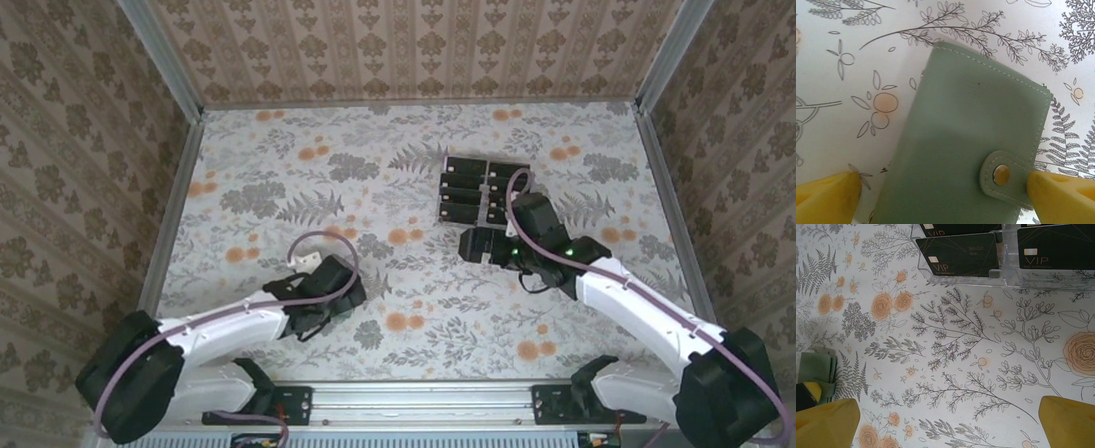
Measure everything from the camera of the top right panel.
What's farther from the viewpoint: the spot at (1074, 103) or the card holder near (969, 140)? the spot at (1074, 103)
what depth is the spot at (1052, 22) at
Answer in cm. 12.1 cm
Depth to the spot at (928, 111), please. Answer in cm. 8.6 cm
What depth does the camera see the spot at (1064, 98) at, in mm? 121 mm
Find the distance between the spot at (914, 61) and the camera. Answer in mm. 103 mm
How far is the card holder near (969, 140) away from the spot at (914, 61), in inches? 2.1 in
